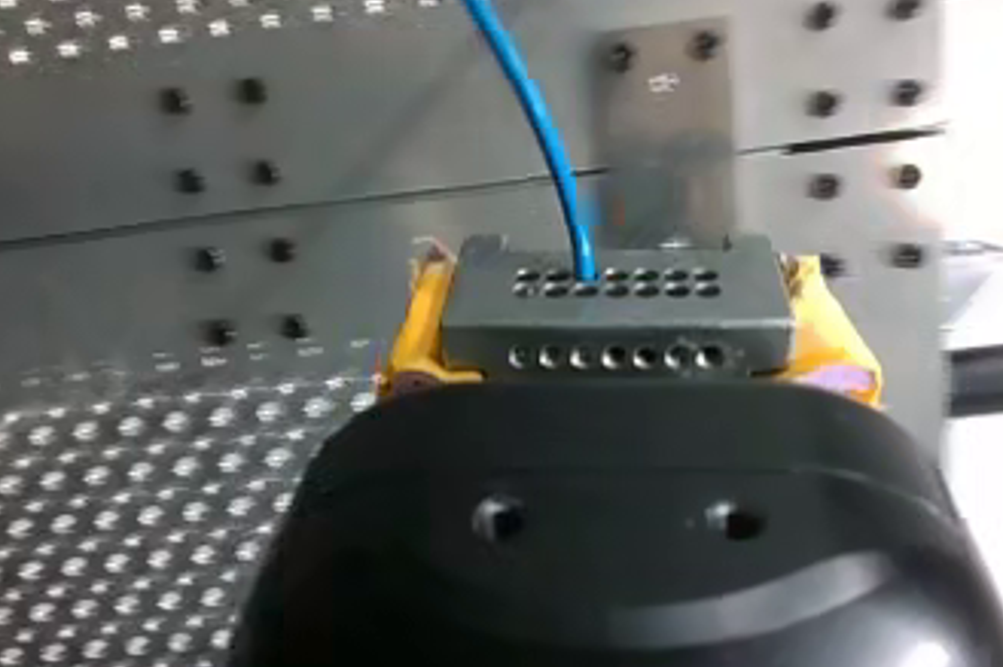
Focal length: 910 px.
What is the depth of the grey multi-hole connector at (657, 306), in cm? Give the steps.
Actual size: about 4.3 cm
Edges: (446, 306), (788, 306)
Apparent size = 788 - 446 = 342 px
Distance from the camera = focal length * actual size / apparent size = 910 * 4.3 / 342 = 11.4 cm
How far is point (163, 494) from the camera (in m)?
0.392
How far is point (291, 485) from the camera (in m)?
0.389
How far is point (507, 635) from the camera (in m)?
0.065
